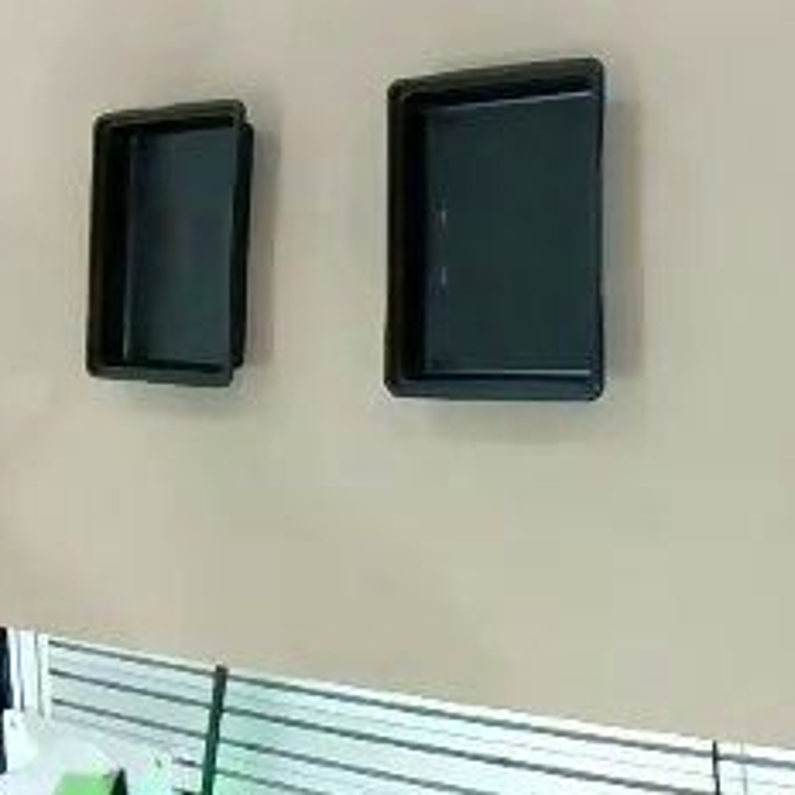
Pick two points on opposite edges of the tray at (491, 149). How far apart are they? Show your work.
True size ≈ 12.8 cm
Edge pixels: (388, 229), (601, 229)
Size in pixels = 601 − 388 = 213 px
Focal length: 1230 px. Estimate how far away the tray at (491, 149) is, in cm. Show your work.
Distance = focal length × true size ÷ size in pixels = 1230 × 12.8 ÷ 213 = 73.9 cm
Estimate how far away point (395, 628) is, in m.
0.778
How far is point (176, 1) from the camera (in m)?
0.829
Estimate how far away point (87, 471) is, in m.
0.911
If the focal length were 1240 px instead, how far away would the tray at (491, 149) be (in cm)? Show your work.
Distance = focal length × true size ÷ size in pixels = 1240 × 12.8 ÷ 213 = 74.5 cm
